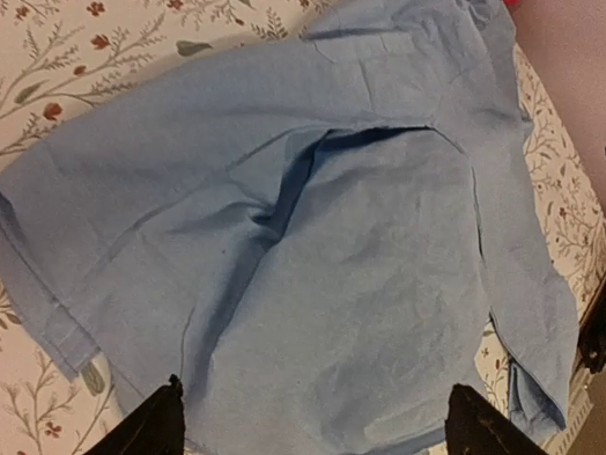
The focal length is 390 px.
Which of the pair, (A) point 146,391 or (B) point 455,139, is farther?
(B) point 455,139

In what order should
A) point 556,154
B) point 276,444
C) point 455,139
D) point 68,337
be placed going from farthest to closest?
point 556,154, point 455,139, point 276,444, point 68,337

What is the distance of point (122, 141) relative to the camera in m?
0.239

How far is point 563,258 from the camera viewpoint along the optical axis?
1.509 ft

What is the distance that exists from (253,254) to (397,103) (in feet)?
0.597

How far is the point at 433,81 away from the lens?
355 mm

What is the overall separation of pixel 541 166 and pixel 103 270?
542 mm

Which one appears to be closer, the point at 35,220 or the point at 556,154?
the point at 35,220

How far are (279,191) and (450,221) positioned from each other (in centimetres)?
13.1

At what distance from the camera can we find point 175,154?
0.828 ft

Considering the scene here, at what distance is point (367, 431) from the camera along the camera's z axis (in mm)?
253

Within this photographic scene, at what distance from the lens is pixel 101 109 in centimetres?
23.2

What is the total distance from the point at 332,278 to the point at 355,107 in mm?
141

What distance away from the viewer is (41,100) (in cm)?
24.8

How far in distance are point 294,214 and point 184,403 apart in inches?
6.04

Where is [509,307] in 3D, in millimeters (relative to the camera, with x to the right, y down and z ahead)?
(229, 91, 393)

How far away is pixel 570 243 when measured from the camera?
1.560 ft

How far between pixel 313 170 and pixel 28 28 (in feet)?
0.907

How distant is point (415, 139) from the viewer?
12.59 inches

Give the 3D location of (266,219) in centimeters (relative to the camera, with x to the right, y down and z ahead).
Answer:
(-2.6, -0.6, 27.6)

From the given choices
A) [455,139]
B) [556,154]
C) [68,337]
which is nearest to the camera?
[68,337]

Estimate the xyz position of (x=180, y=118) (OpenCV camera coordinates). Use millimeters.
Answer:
(-82, -72, 249)

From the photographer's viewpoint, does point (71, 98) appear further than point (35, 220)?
Yes
